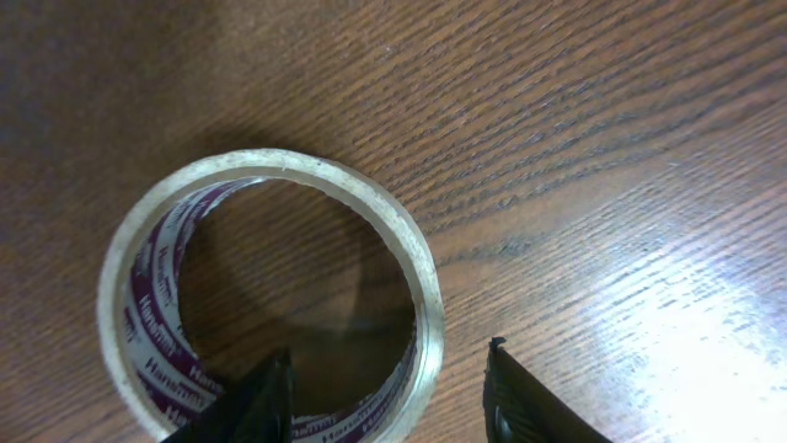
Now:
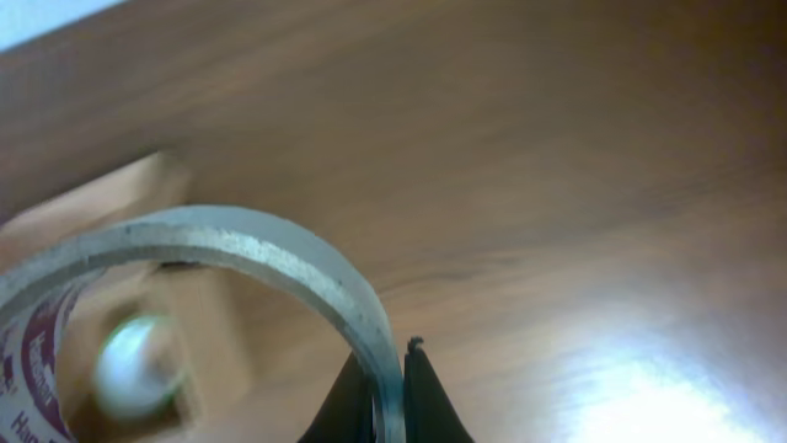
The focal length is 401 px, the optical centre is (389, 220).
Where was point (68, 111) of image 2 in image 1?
out of view
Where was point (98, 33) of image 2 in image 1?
out of view
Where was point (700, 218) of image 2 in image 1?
out of view
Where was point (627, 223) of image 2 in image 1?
out of view
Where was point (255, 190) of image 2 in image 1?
out of view
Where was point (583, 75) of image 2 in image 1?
out of view
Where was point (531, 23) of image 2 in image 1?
out of view
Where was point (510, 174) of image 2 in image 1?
out of view
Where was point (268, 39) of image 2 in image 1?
out of view
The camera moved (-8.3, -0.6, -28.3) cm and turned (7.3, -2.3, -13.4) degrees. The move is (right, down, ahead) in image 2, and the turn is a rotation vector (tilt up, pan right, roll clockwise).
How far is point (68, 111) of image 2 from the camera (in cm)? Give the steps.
Match in image 1: out of view, so can't triangulate
Depth ≈ 46.6 cm
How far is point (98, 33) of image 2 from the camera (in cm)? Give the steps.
Match in image 1: out of view, so can't triangulate
Depth ≈ 46.6 cm
